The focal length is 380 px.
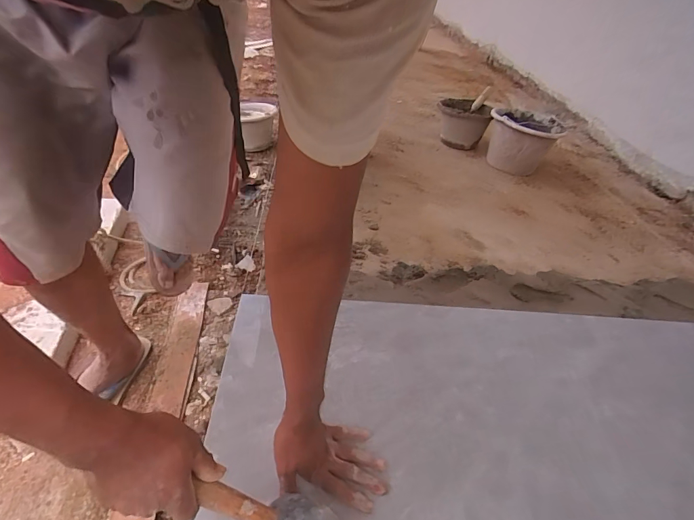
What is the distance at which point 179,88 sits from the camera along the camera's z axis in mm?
428

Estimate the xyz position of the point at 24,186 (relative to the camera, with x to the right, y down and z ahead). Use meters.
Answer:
(-0.388, -0.088, 0.456)

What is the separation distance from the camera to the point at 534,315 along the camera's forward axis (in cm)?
79.7

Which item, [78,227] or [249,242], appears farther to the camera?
[249,242]

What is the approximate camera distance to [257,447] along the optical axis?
54.4 cm

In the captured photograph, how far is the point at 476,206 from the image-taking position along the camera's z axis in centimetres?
134.5

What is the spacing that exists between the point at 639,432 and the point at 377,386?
1.432 ft

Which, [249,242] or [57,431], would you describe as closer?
[57,431]

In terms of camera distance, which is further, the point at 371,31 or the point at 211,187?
the point at 211,187

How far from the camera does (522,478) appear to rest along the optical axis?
0.536 m

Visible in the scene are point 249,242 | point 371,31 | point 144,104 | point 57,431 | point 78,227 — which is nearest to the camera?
point 371,31

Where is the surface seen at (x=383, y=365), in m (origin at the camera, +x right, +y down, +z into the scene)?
(0.064, 0.183, 0.656)

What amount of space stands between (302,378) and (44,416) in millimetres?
231

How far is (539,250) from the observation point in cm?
108.2

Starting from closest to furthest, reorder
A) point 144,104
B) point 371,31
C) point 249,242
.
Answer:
point 371,31
point 144,104
point 249,242

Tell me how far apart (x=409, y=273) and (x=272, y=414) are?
478 mm

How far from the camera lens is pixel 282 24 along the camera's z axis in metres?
0.245

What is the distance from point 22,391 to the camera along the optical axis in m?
0.269

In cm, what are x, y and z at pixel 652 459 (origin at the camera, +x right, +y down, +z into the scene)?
(48.3, 31.5, 59.9)

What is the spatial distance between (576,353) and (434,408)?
1.149ft

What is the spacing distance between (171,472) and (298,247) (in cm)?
23.4

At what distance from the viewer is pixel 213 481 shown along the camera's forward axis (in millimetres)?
389

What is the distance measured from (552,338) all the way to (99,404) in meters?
0.775
